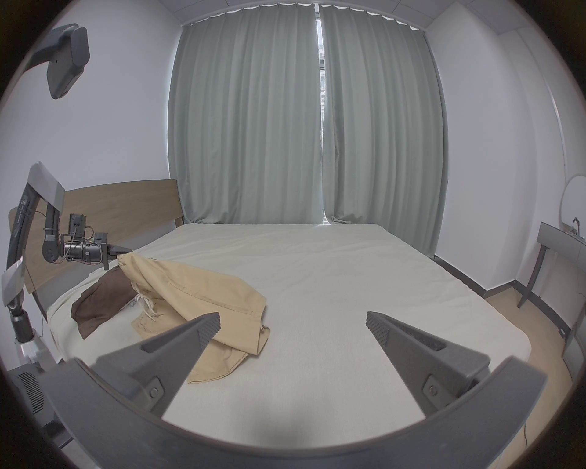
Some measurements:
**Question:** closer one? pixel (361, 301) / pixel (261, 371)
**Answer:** Pixel (261, 371)

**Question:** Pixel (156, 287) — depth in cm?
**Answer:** 34.4 centimeters

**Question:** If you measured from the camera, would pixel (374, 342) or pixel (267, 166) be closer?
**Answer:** Pixel (374, 342)

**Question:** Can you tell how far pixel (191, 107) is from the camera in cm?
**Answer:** 109.3 centimeters

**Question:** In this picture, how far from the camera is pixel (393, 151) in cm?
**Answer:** 120.1 centimeters

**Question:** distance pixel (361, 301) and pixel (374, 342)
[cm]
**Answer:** 16.3 centimeters

